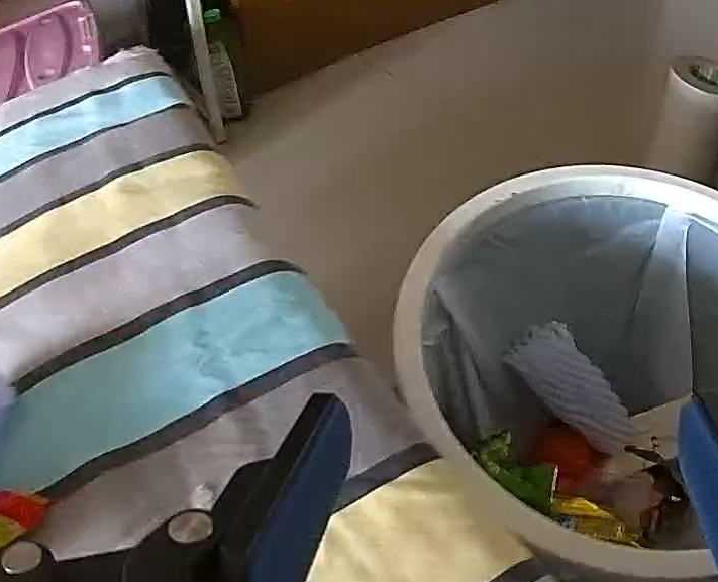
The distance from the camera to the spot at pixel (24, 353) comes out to 236 mm.
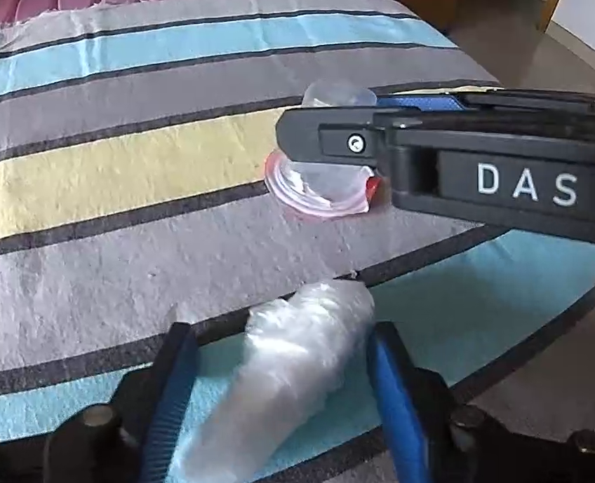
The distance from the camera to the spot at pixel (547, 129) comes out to 67 mm.
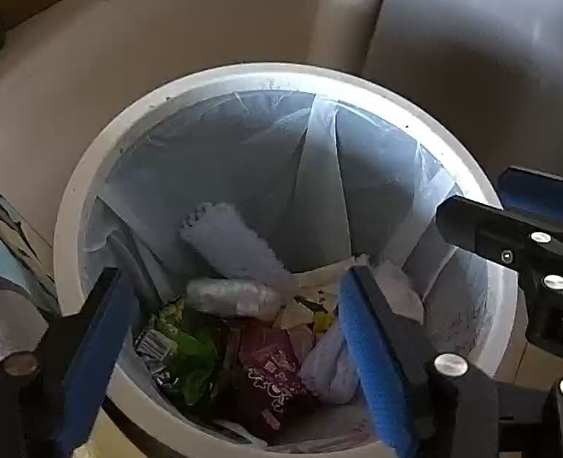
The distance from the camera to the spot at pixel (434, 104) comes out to 691 mm.
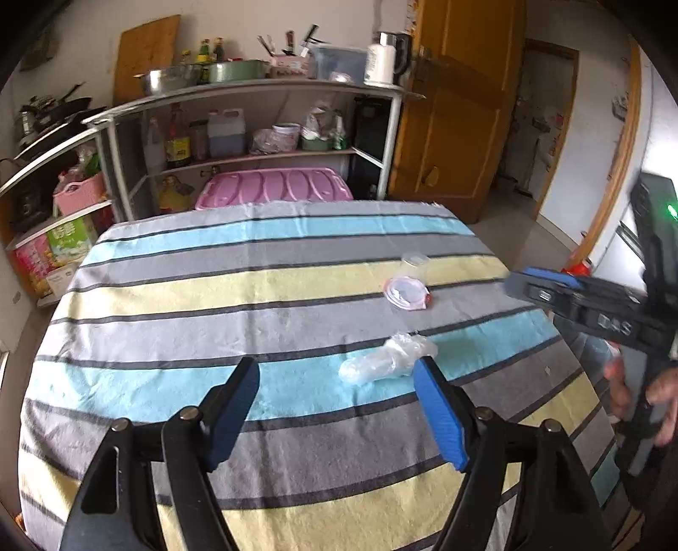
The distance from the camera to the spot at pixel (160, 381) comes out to 154 mm.
